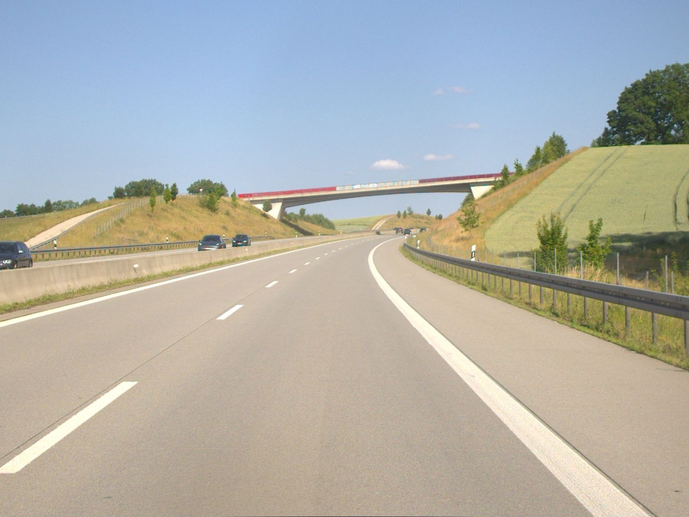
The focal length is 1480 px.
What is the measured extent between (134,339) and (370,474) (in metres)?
12.6

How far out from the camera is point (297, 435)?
37.5ft

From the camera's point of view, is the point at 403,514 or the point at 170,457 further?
the point at 170,457

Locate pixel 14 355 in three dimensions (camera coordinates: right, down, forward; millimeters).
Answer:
(-4213, 1229, 18855)

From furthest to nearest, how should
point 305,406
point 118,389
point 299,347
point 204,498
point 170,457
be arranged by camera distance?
1. point 299,347
2. point 118,389
3. point 305,406
4. point 170,457
5. point 204,498

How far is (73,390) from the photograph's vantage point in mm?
14590

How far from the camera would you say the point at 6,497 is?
8.69 m

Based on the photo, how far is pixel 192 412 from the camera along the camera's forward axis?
12.9 m

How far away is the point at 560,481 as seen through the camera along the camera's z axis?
941 cm

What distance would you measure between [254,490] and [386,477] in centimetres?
98

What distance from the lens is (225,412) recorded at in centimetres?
1283

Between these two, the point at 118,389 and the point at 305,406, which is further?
the point at 118,389

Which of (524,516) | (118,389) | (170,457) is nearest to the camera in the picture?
(524,516)

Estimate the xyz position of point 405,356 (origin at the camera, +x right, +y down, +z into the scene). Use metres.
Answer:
(0.78, 1.26, 19.11)

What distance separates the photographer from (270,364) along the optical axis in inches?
697

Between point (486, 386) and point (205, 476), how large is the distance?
6.34 m

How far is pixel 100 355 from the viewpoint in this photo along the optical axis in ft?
62.2

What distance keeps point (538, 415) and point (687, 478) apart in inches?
133

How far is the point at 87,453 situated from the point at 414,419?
128 inches

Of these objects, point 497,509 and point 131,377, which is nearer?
point 497,509

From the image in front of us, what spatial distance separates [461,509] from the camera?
27.6 ft

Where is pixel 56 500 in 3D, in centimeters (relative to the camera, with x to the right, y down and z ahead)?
(-167, 139, 856)

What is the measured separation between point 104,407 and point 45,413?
68 cm
